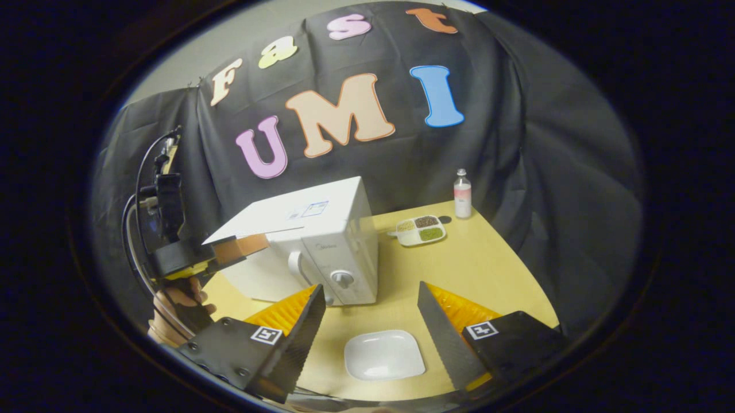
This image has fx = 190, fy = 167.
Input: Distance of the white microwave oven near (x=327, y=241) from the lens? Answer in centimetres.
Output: 27.9 centimetres
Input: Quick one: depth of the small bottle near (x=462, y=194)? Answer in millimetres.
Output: 533 millimetres
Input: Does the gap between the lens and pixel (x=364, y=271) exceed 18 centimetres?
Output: Yes
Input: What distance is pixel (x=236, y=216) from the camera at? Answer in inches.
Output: 19.0 inches
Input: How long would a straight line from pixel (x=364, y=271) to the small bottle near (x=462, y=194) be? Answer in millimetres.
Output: 419 millimetres
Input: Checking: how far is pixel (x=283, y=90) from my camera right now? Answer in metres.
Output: 0.533 metres
